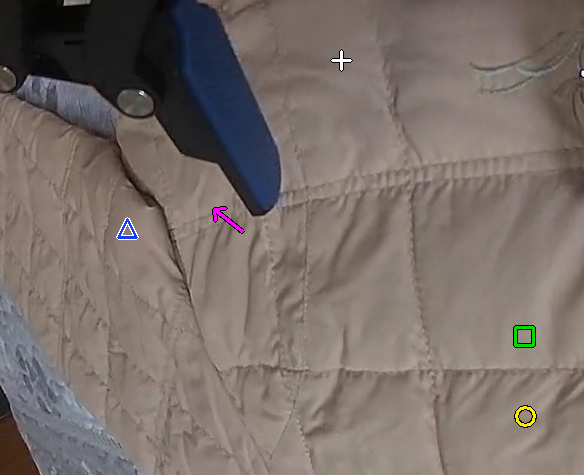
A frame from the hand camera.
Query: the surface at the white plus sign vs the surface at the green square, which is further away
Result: surface at the white plus sign
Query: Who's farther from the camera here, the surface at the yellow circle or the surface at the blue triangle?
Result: surface at the blue triangle
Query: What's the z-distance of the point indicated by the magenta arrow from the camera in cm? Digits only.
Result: 20.0
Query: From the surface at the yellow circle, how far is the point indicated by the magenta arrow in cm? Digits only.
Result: 13.4
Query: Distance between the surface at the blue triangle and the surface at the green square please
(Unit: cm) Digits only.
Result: 17.2
